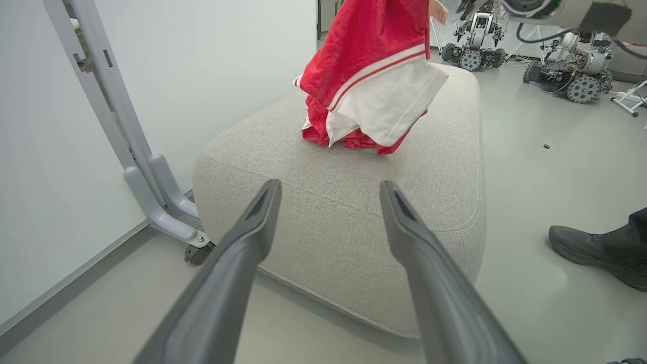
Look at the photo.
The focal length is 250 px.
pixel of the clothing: (x=369, y=85)
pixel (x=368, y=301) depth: 16.1 inches
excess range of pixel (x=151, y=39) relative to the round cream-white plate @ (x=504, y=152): Round cream-white plate not visible
